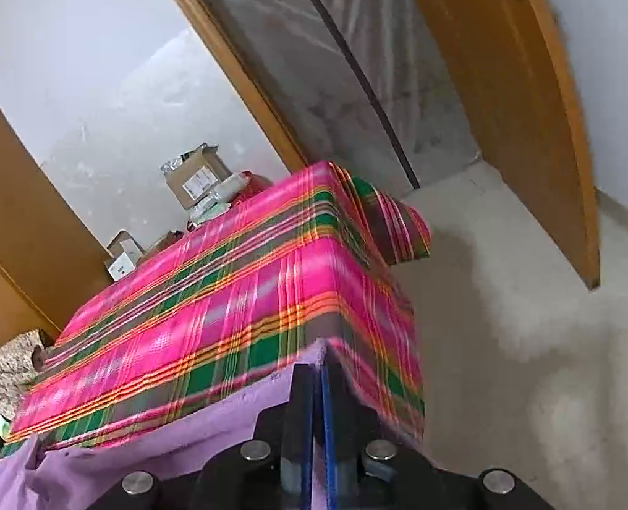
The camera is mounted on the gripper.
Camera-wise, the point at (127, 82) or the point at (329, 31), which is closer?
The point at (127, 82)

what's the real distance the point at (329, 31) to the point at (97, 277)
No need to be exact.
1.5 meters

Determine whether the point at (97, 277) is located at a distance greater than 2 meters from the camera. Return a boolean.
False

the point at (498, 154) further from lens than the point at (141, 75)
Return a boolean.
True

how far apart the point at (300, 119) and the point at (127, 82)
No need to be exact.
0.8 meters

Which one's further back, the point at (38, 364) or the point at (300, 119)?
The point at (300, 119)

Taking depth into account, what's the distance between the point at (38, 364) and the point at (498, 154)? No need to be exact.
1.9 meters

